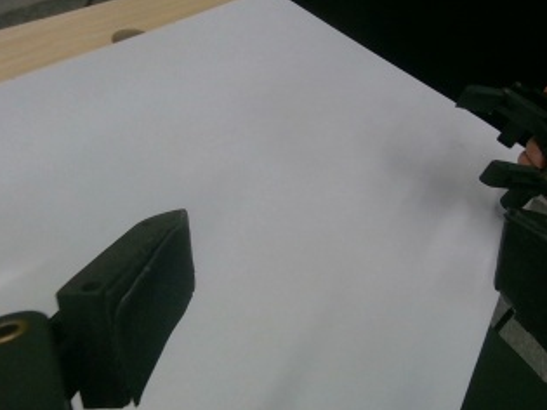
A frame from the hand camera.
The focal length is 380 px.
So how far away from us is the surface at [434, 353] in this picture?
Maybe 30.5 cm.

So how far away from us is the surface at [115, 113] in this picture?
Maybe 38.8 cm.

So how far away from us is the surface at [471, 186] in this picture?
Maybe 43.3 cm.

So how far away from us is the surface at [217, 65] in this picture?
Maybe 46.7 cm.

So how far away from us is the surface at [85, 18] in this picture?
Maybe 49.8 cm.

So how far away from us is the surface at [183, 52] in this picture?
Maybe 46.6 cm.

